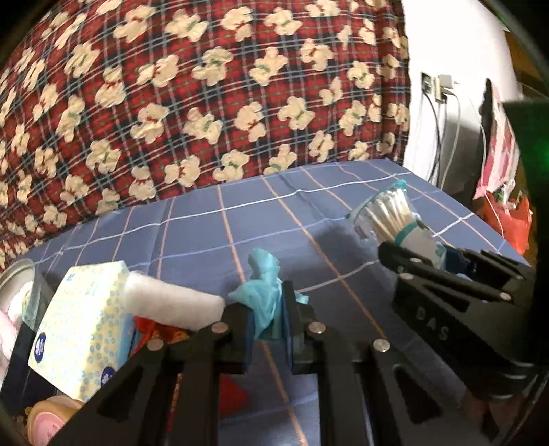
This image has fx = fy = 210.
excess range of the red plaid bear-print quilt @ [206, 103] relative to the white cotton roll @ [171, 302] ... 7.0 inches
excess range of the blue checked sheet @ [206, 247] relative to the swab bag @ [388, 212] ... 3.9 inches
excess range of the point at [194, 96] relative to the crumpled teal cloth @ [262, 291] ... 7.5 inches
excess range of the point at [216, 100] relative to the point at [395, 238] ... 7.0 inches
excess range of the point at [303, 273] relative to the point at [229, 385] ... 3.8 inches
